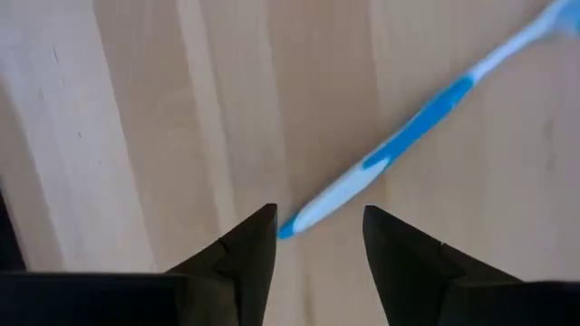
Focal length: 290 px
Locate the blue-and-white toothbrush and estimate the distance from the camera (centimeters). <398, 145>, 14.0 cm
